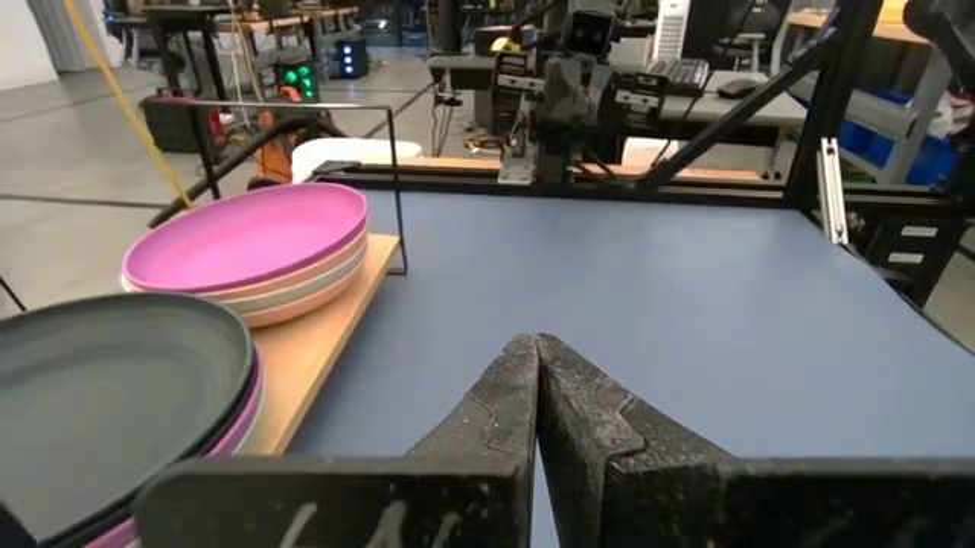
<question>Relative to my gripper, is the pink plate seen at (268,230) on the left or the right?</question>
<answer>From the hand's current position, the pink plate seen at (268,230) is to the left.</answer>
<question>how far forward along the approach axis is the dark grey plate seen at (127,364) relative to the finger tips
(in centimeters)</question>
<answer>To be level with the dark grey plate seen at (127,364), the gripper must still advance 15.2 cm.</answer>
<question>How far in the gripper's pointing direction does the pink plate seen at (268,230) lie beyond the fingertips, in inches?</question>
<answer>The pink plate seen at (268,230) lies ahead of the gripper tips, along the gripper axis, by 14.2 in.</answer>
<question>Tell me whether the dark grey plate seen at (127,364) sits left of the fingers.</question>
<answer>Yep.</answer>
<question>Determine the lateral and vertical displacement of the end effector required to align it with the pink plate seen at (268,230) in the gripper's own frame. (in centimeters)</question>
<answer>To line the gripper up with the pink plate seen at (268,230) in its own frame, it should move 22.5 cm left and 6.2 cm down.</answer>
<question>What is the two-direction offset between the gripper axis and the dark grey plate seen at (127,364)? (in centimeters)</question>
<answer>To line the gripper up with the dark grey plate seen at (127,364) in its own frame, it should move 22.2 cm left and 8.9 cm down.</answer>
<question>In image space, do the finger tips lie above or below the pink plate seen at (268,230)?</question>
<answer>In the photo, the finger tips are below the pink plate seen at (268,230).</answer>
